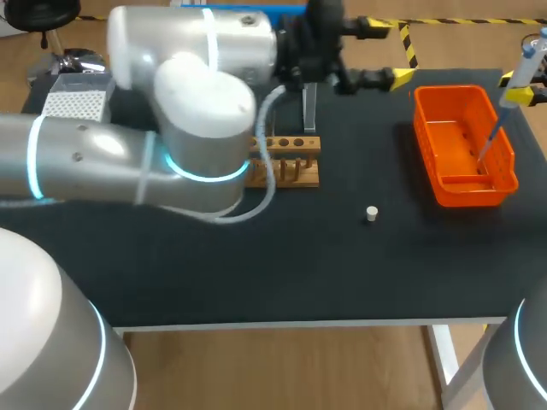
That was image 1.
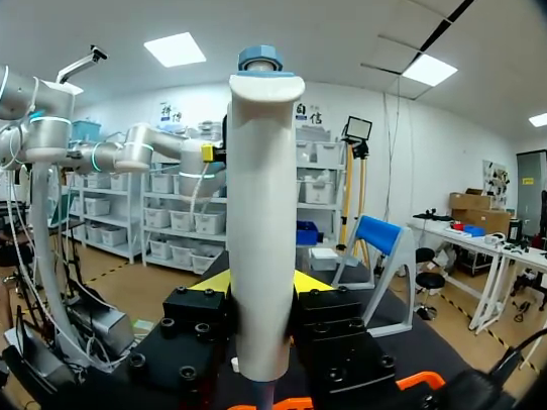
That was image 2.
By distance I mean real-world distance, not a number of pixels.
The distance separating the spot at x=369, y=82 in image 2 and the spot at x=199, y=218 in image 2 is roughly 2.85 m.
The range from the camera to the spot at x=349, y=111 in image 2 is 2.62 m.
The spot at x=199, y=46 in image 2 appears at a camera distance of 1.79 m.
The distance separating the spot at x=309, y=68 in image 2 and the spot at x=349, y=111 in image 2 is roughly 0.82 m.
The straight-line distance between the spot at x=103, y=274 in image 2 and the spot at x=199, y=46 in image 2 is 2.87 m.
